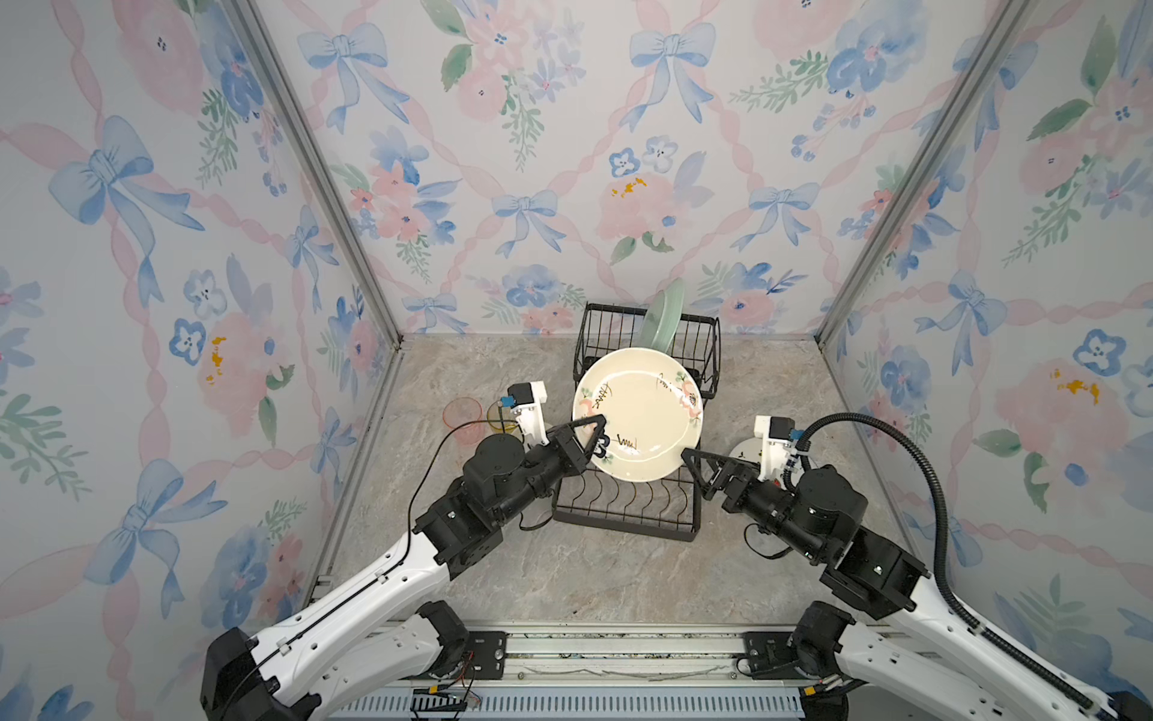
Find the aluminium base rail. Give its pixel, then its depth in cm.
(701, 674), 73.8 cm
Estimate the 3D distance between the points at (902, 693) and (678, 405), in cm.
46.1
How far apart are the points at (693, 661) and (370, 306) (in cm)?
105.3
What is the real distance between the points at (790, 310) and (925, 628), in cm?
88.1
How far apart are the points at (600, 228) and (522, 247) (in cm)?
18.9
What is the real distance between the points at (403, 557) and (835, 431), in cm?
96.3
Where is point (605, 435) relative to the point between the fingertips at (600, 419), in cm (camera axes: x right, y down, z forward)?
0.6, 2.4, -0.7
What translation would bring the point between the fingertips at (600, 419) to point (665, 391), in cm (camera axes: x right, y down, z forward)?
9.8, -4.1, 1.0
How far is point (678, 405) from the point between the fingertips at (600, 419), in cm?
12.1
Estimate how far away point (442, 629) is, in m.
0.649
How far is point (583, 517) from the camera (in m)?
0.892
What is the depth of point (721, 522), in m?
0.906
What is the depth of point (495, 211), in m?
0.990
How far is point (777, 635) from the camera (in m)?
0.768
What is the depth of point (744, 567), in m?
0.851
